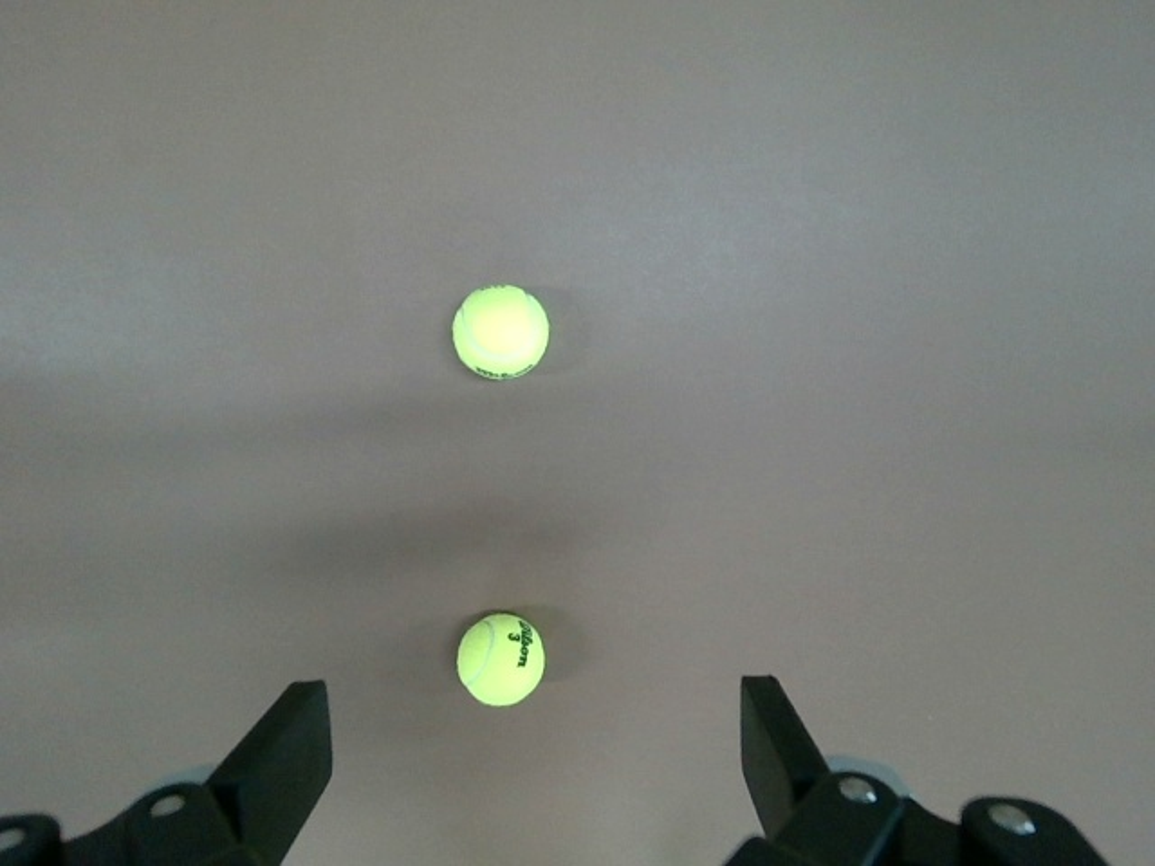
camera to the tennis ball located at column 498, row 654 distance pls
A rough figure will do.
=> 20 in
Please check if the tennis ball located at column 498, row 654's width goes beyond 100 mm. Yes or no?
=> no
